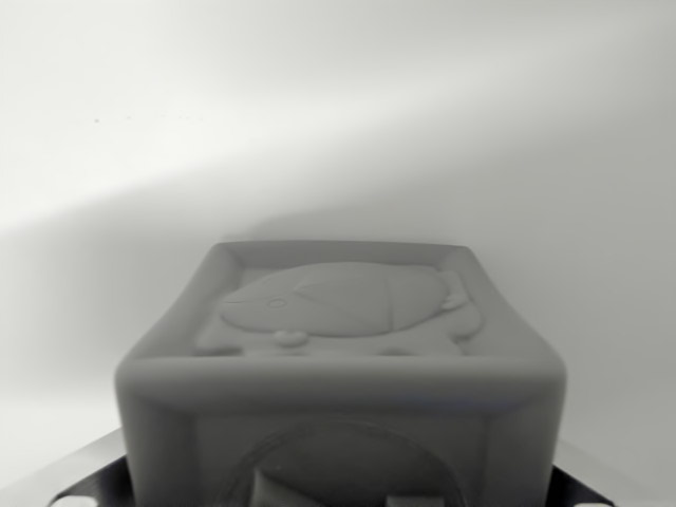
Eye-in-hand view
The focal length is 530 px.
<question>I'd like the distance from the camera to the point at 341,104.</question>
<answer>10.4 cm</answer>
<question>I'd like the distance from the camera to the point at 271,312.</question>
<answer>8.7 cm</answer>
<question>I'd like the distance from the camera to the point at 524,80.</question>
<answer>10.3 cm</answer>
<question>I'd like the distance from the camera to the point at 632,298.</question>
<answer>11.7 cm</answer>
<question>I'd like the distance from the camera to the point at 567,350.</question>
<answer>12.0 cm</answer>
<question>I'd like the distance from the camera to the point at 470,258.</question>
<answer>11.1 cm</answer>
